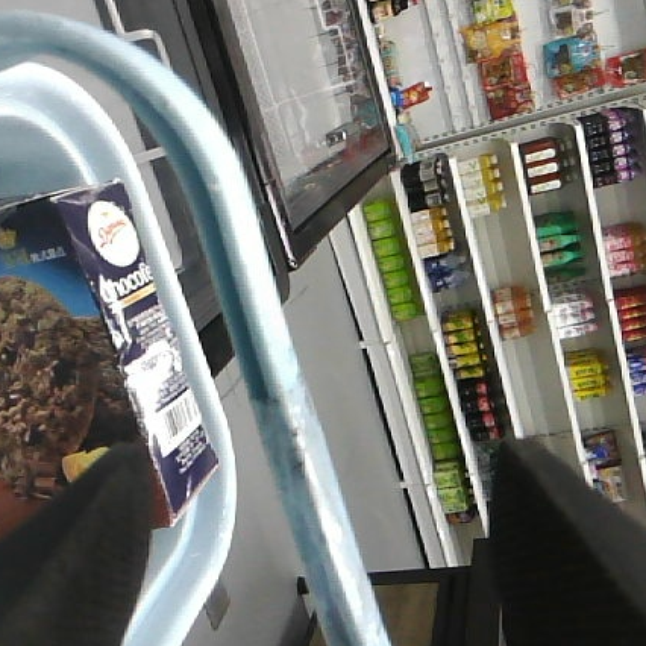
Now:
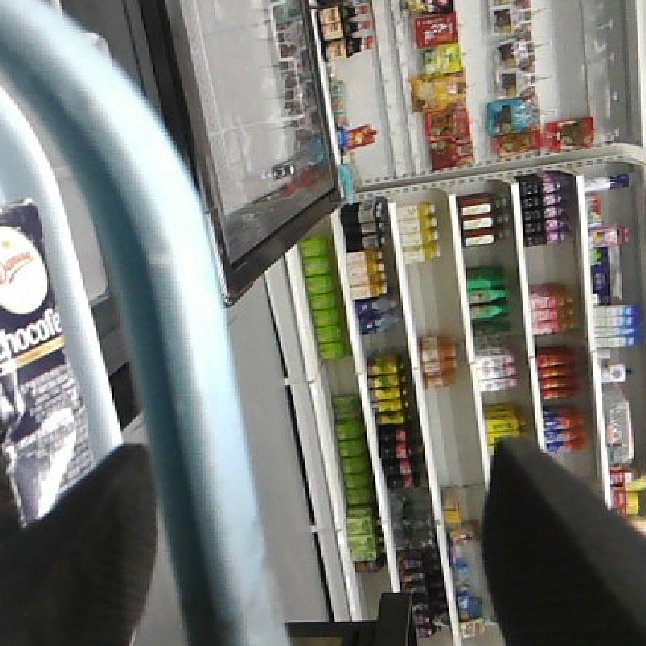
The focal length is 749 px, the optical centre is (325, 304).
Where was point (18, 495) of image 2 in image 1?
[134, 403]
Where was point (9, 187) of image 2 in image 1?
[101, 171]
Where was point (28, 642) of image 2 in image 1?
on the gripper
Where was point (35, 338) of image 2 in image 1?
[134, 285]
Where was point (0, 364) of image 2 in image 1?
[111, 305]
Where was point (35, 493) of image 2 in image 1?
[147, 401]
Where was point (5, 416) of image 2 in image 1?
[118, 344]
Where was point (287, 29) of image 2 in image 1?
out of view
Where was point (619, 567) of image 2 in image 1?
on the gripper
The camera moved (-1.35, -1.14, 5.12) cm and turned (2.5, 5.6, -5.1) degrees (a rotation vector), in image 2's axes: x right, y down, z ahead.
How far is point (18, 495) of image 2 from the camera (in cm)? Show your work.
Same point in image 1: (134, 403)
Lens distortion: small
Without the rotation = (134, 403) rotated by (-2.5, -5.6, 5.1) degrees = (42, 419)
Parallax in y = 419 − 495 = -76 px
Pixels from centre = 419 − 304 = 115 px
Depth = (focal length × move down − pixels from centre × move ahead) ÷ parallax = (749 × (-1.14) − 115 × 5.12) ÷ (-76) = (-853.86 − 588.8) ÷ (-76) = -1442.66 ÷ (-76) = 19.0 cm
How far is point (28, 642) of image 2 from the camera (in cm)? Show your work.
Same point in image 1: it moves with the camera, so can't triangulate
Estimated depth ≈ 6.9 cm
